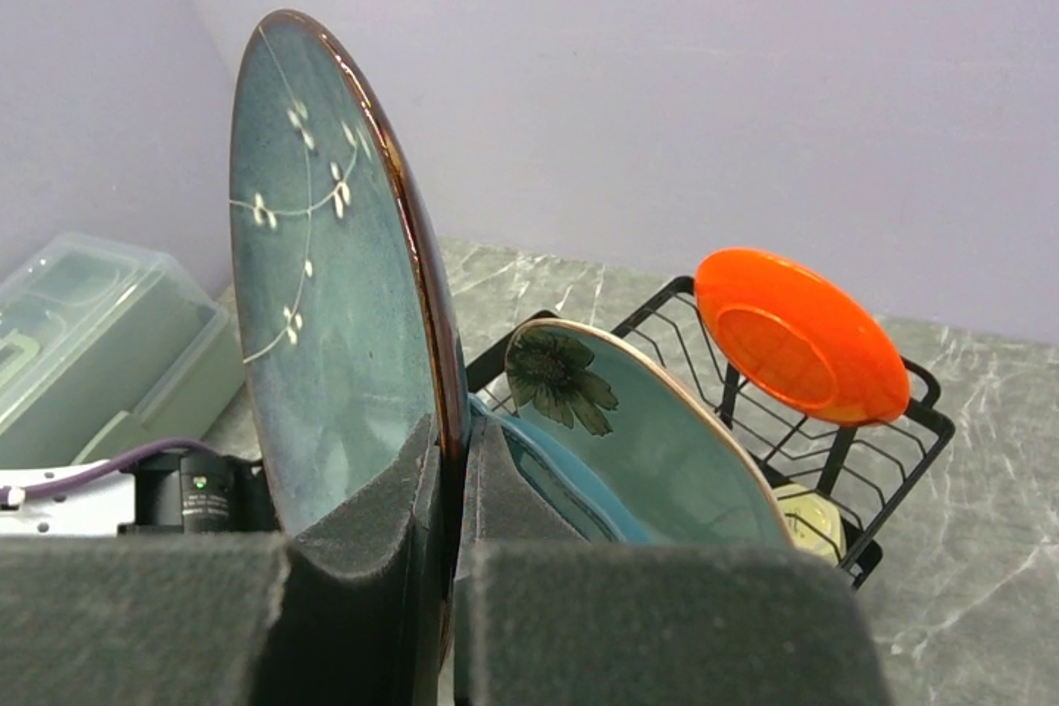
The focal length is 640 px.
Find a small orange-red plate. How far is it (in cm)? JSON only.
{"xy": [800, 339], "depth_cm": 37.3}
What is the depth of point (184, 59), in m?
0.859
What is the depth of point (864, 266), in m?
0.716
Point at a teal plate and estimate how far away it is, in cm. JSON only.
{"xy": [596, 396], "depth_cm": 35.2}
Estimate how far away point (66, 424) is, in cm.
61.1
